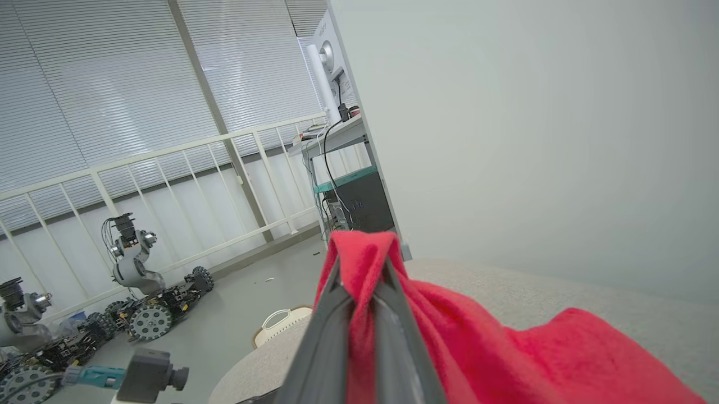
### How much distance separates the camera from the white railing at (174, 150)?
5.2 ft

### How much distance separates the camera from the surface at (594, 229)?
1.7 ft

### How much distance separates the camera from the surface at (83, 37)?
4.4 ft

